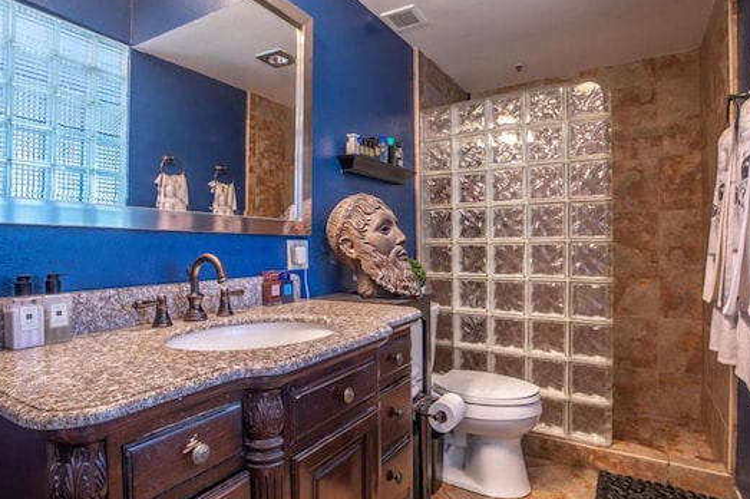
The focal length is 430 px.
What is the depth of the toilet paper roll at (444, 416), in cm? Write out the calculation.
Endpoints: (446, 393), (446, 433)
True size ~ 15.5 cm
Apparent size = 433 - 393 = 40 px
Depth = focal length * true size / apparent size = 430 * 15.5 / 40 = 166.6 cm
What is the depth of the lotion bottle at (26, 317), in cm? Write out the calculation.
Endpoints: (21, 274), (23, 349)
True size ~ 15.2 cm
Apparent size = sqrt((23 - 21)**2 + (349 - 274)**2) = 75 px
Depth = focal length * true size / apparent size = 430 * 15.2 / 75 = 87.1 cm
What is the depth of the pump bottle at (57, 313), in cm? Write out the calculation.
Endpoints: (55, 273), (59, 342)
True size ~ 14.8 cm
Apparent size = sqrt((59 - 55)**2 + (342 - 273)**2) = 69 px
Depth = focal length * true size / apparent size = 430 * 14.8 / 69 = 92.2 cm
